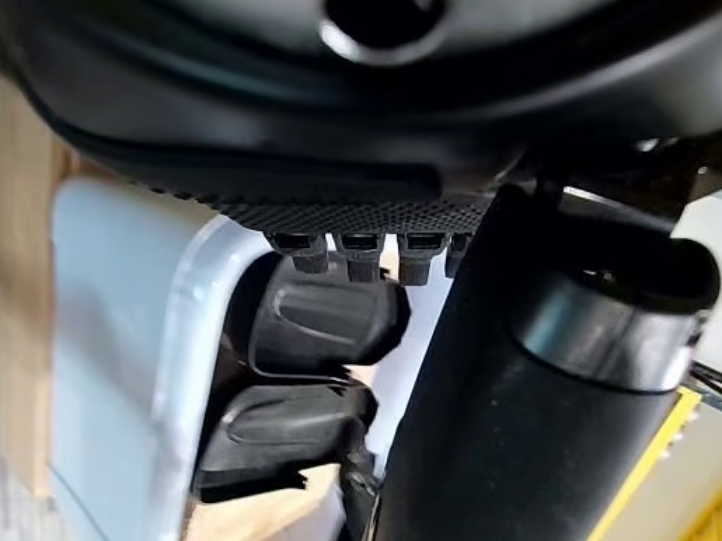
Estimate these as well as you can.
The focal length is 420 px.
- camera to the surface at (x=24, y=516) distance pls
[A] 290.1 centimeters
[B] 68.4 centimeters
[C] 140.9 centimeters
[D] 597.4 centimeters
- [B]
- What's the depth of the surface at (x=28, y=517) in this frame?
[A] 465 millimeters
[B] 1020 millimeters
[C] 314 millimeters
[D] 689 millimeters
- [D]
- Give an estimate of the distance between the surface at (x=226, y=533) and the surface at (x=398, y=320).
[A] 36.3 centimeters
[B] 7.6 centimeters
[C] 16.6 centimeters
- [A]
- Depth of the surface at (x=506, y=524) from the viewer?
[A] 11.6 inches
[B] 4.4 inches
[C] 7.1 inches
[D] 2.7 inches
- [D]
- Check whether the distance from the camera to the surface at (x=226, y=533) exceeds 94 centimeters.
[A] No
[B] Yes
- [A]
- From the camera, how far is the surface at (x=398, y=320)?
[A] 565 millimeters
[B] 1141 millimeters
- [A]
